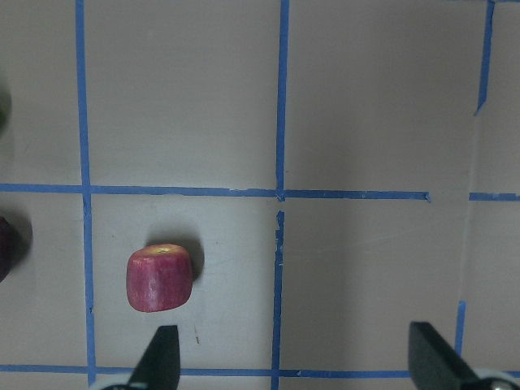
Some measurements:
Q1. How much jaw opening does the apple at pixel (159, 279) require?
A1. about 7.2 centimetres

